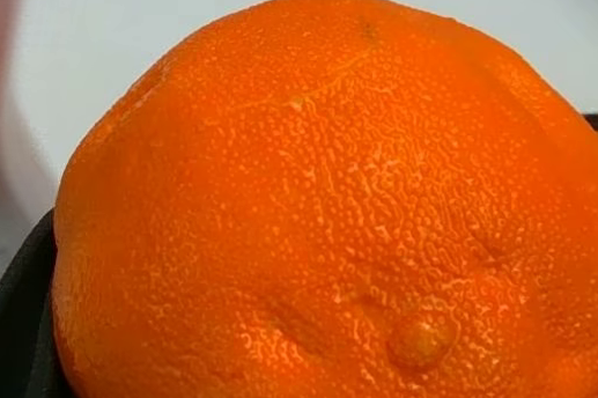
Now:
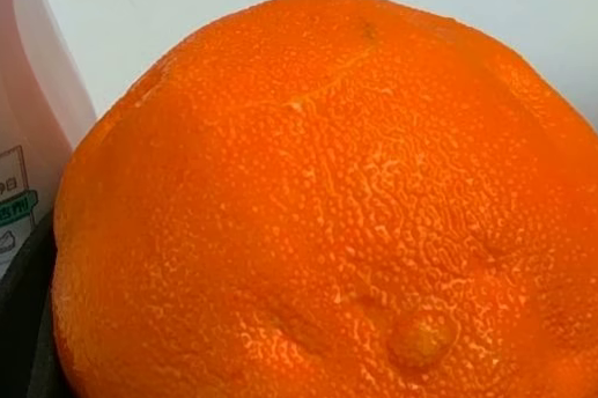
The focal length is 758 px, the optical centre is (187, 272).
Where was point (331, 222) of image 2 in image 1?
moved
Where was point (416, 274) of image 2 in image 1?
moved
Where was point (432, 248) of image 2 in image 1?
moved
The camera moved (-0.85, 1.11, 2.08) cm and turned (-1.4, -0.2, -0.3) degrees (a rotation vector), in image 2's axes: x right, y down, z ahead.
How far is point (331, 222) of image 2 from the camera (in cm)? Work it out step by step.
In image 1: it moved, so can't triangulate
Depth by eye ≈ 7.4 cm
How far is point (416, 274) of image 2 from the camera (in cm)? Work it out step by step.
In image 1: it moved, so can't triangulate
Depth by eye ≈ 7.3 cm
